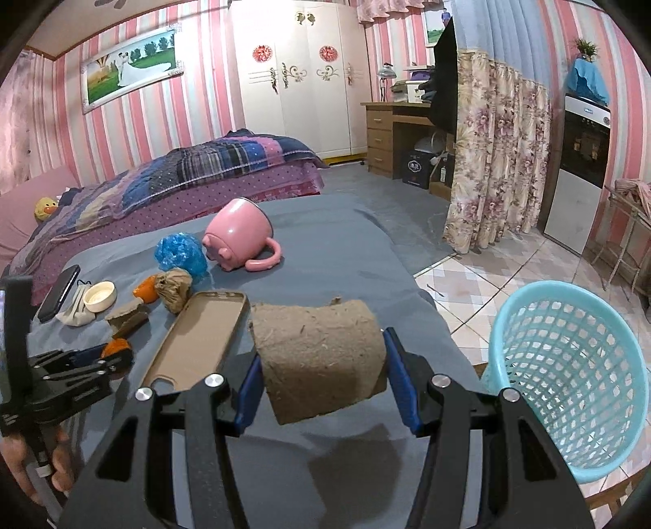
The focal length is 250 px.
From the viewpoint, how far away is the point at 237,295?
0.257m

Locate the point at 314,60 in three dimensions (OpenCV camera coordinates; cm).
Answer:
(-12.9, -225.3, 205.4)

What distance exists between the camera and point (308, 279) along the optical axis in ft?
0.919

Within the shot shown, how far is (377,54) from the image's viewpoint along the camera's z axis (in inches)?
84.29

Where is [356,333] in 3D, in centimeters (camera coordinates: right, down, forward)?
(1.3, 2.9, 10.9)

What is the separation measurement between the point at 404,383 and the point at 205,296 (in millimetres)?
248

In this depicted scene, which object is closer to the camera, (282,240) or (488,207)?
(282,240)

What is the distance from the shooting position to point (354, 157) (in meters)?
2.893

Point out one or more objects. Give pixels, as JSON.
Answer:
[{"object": "basket", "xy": [570, 366]}]

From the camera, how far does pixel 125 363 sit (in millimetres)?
176

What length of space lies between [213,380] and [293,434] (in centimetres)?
10.7

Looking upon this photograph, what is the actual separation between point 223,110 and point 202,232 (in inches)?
114.81

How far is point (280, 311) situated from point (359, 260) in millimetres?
197

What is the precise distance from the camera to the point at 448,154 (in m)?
1.617

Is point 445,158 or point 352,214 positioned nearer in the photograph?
point 352,214

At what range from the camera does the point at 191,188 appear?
1001 mm

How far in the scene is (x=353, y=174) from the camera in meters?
2.417

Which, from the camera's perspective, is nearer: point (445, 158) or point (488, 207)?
point (488, 207)
